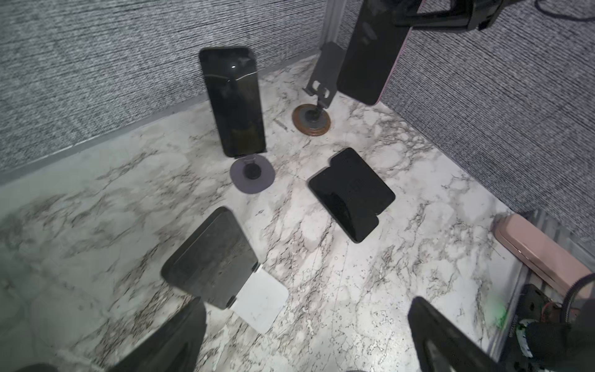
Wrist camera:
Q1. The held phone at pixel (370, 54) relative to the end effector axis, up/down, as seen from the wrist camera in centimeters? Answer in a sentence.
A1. Shift 11.5 cm up to line up.

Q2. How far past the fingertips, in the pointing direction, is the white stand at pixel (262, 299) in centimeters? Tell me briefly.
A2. 14.6 cm.

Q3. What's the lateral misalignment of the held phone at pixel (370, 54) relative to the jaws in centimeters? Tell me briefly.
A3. 9.0 cm to the right, approximately.

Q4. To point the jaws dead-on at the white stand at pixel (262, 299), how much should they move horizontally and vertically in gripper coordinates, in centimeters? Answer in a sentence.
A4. It's 6.3 cm to the left and 18.4 cm down in the gripper's frame.

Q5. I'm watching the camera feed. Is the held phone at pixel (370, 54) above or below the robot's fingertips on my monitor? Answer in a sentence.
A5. In the image, the held phone at pixel (370, 54) is above the robot's fingertips.

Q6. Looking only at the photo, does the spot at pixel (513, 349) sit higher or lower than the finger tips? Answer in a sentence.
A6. In the photo, the spot at pixel (513, 349) appears lower than the finger tips.

